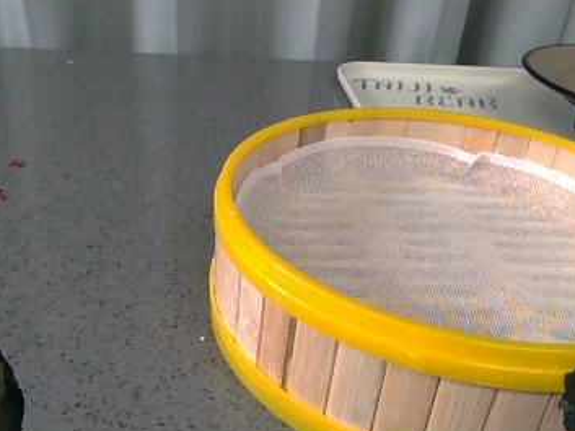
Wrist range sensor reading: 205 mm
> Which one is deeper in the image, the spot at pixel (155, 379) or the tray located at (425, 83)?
tray located at (425, 83)
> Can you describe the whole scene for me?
A round wooden steamer-like basket with yellow rims and a pale mesh cloth inside sits on a grey speckled surface. Behind it is a light-coloured tray with lettering on it, and part of a dark-rimmed round object shows at the right edge. A pale, curtain-like backdrop runs along the top.
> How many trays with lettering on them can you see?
There is one tray with lettering.
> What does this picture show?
It shows a round, slatted wooden container with bright yellow bands on a speckled grey surface, with a pale tray behind it.
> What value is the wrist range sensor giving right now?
The wrist range sensor reads 205 mm.
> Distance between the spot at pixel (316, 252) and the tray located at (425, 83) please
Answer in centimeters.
42.8
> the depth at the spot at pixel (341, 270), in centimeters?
30.3
